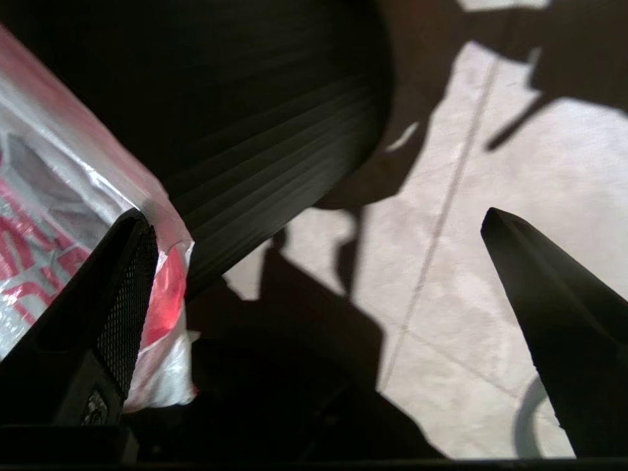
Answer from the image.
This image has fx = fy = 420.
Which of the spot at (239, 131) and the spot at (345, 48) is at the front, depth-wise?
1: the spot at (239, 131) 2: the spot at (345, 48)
1
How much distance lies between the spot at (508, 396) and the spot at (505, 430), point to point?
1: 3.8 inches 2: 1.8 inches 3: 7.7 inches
2
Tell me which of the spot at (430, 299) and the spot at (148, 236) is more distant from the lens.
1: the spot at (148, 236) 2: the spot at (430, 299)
2
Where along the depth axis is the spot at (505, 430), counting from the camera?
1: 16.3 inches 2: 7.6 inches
1
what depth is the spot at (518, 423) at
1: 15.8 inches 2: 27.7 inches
1
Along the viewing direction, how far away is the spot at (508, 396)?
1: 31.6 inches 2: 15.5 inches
2
